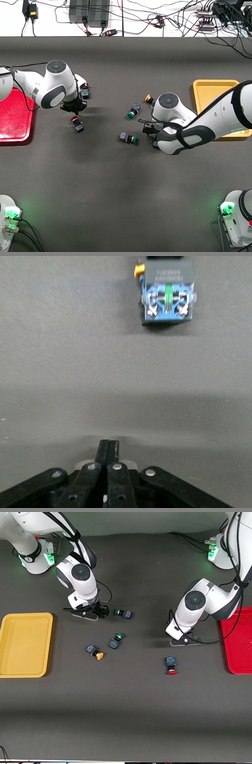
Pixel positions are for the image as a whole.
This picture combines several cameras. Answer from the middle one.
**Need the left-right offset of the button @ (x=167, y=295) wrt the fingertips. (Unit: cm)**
With respect to the gripper tips, the lateral displacement of the button @ (x=167, y=295) is 4.0 cm to the right.

